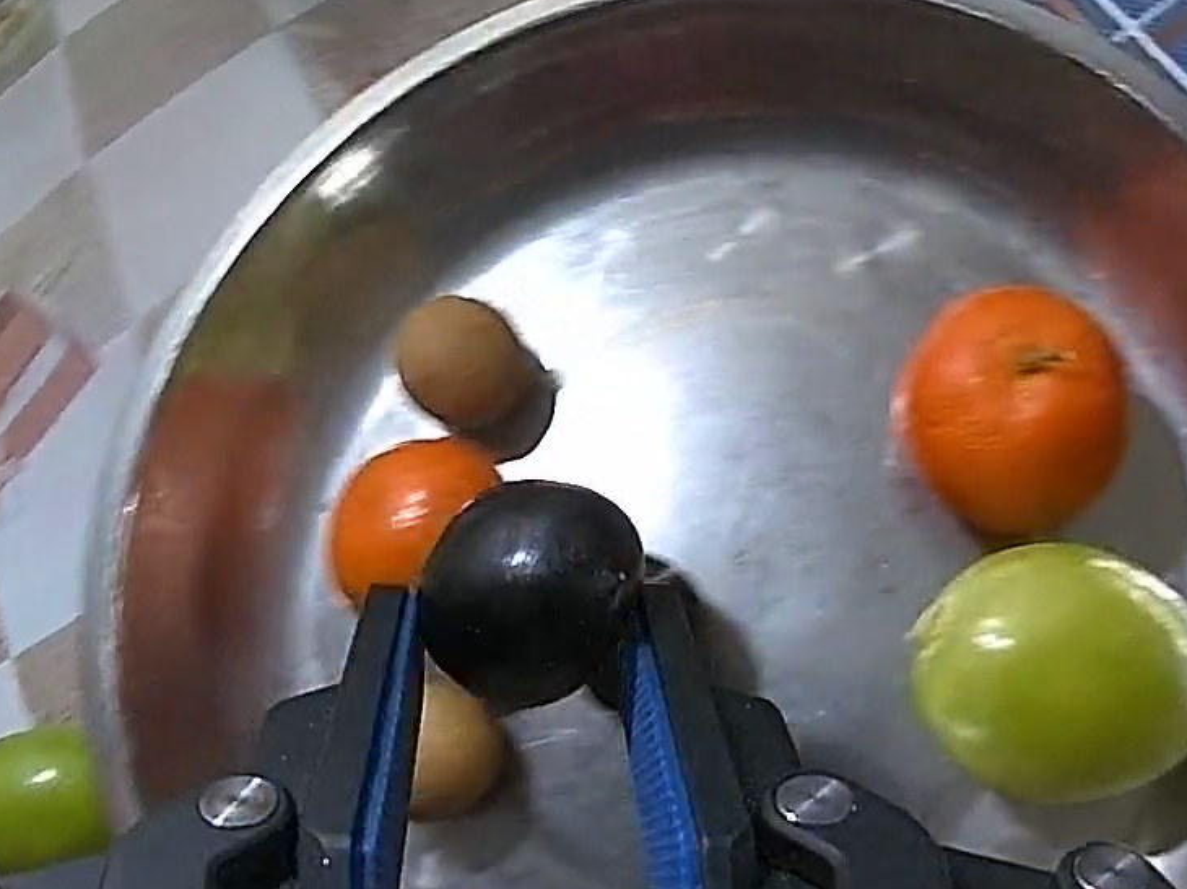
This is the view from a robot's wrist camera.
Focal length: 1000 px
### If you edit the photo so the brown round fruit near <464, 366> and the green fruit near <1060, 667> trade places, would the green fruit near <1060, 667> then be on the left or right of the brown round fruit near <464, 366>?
Left

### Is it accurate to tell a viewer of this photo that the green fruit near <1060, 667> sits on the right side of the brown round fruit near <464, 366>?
Yes

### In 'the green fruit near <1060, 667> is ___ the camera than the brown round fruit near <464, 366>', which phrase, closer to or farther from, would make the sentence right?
Closer to

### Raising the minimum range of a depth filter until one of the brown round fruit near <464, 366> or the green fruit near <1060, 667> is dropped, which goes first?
The green fruit

